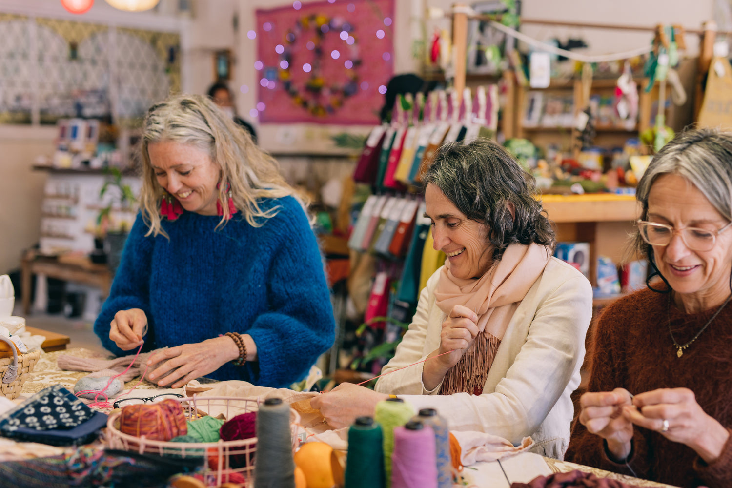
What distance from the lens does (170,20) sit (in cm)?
781

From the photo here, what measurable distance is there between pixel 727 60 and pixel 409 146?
2.57 metres

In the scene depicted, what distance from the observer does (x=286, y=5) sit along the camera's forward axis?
667 cm

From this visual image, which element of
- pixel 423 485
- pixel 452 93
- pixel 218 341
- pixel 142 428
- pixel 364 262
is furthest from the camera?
pixel 364 262

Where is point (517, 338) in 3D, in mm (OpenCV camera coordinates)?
(377, 235, 1715)

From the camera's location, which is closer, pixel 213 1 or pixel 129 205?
pixel 129 205

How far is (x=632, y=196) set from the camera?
3617mm

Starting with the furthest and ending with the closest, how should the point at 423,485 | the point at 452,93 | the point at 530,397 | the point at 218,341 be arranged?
1. the point at 452,93
2. the point at 218,341
3. the point at 530,397
4. the point at 423,485

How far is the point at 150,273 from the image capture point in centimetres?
241

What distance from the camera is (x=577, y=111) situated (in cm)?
577

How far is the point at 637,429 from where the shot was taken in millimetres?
1460

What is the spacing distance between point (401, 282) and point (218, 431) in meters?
2.46

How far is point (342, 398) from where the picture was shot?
1526 mm

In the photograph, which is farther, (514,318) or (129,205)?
(129,205)

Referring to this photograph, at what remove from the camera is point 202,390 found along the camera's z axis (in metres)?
1.81

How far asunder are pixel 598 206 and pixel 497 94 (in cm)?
81

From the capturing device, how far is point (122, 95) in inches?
300

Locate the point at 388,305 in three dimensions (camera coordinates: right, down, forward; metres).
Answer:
(0.14, 0.39, 4.35)

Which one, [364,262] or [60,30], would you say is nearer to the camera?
[364,262]

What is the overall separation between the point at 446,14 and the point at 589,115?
1.10m

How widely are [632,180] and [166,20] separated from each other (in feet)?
18.6

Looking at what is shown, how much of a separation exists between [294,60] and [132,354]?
16.1ft

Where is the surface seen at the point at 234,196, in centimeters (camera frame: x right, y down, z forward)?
(-44, -16, 229)
